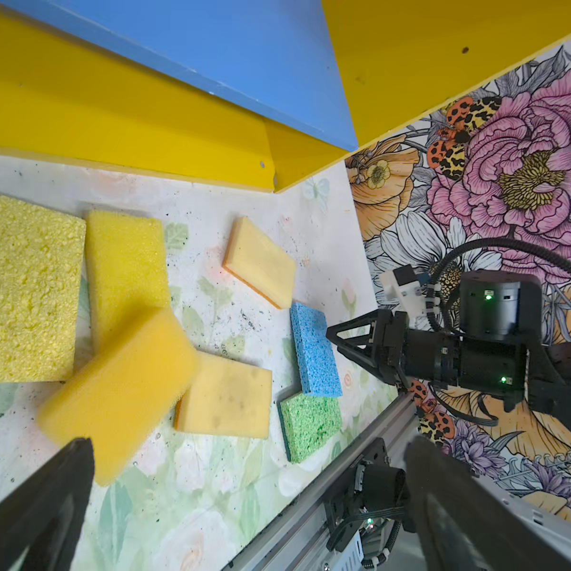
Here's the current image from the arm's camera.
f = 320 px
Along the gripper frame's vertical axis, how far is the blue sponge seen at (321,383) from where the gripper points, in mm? 232 mm down
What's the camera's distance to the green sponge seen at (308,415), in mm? approx. 422 mm
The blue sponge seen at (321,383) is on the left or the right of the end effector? right
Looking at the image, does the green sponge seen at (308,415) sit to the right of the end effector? yes
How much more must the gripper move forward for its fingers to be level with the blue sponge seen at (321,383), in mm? approx. 266 mm
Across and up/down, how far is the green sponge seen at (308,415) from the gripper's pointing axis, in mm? 79 mm right and 255 mm down
